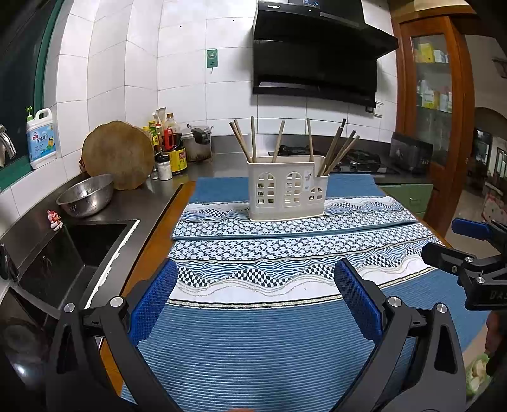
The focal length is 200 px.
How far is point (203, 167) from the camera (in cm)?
96.8
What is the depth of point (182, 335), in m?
0.213
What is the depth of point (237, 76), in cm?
103.5
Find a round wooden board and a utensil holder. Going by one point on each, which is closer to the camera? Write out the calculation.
Round wooden board: at (118, 149), depth ≈ 63.4 cm
Utensil holder: at (285, 189), depth ≈ 43.5 cm
Depths: 43.5 < 63.4
Closer: utensil holder
